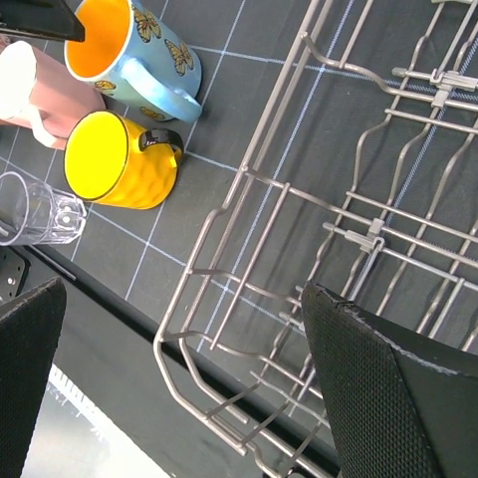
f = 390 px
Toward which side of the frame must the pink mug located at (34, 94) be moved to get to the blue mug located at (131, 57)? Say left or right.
right
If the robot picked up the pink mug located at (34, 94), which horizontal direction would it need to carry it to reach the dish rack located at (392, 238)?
right
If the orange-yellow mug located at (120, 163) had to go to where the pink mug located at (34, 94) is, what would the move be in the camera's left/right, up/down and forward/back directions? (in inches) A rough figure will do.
left: 4, up: 3 and forward: 2
